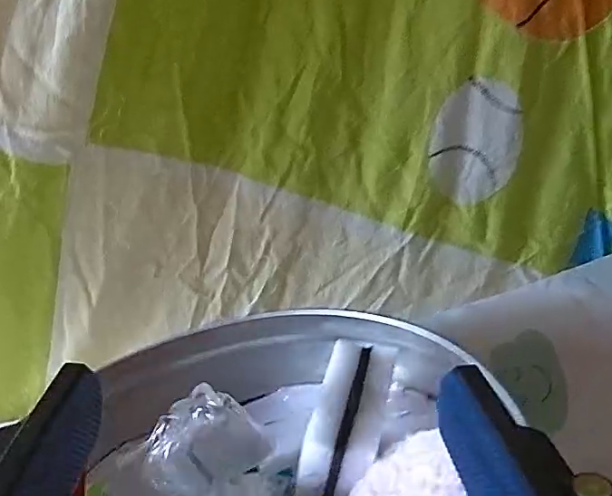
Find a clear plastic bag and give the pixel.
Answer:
[208,435]

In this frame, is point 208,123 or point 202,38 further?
point 208,123

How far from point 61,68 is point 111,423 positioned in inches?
7.91

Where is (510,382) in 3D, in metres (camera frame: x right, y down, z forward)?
(0.106, 0.070, 0.269)

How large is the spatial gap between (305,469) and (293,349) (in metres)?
0.087

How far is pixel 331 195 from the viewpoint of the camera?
0.321m

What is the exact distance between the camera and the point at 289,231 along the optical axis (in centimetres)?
33.1

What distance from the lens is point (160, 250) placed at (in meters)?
0.333

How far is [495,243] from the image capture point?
1.075 ft

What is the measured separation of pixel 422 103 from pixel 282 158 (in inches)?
3.33

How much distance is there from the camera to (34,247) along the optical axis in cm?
31.5

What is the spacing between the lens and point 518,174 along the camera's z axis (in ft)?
1.010

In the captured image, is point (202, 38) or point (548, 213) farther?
point (548, 213)

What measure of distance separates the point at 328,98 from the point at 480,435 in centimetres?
23.3

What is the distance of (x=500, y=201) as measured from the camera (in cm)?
31.6

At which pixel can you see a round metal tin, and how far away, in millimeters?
(262, 327), 284 millimeters

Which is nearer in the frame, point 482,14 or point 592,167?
point 482,14

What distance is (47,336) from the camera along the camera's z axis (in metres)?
0.356

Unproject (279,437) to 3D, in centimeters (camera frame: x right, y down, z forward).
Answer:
(-1.3, 10.1, 28.5)
